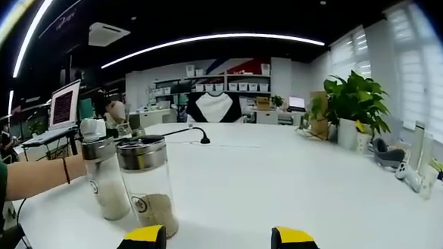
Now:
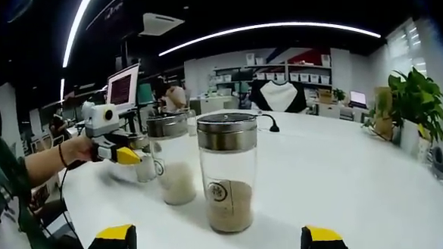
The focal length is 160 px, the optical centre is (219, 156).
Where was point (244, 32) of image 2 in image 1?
[185, 44]
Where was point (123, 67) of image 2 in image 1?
[66, 83]
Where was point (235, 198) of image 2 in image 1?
[155, 209]
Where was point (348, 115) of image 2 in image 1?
[287, 119]
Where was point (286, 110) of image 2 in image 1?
[221, 120]
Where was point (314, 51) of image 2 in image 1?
[254, 60]
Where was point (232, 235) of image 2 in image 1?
hidden
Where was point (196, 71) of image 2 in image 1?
[137, 84]
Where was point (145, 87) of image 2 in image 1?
[86, 102]
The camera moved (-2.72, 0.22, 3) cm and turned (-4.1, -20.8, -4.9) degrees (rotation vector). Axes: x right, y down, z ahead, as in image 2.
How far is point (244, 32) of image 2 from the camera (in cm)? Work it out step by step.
In image 1: (185, 44)
Lens distortion: too large to triangulate
Depth by eye ≈ 373.1 cm
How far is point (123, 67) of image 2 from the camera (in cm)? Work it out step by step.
In image 1: (66, 83)
Lens distortion: too large to triangulate
Depth by eye ≈ 71.5 cm
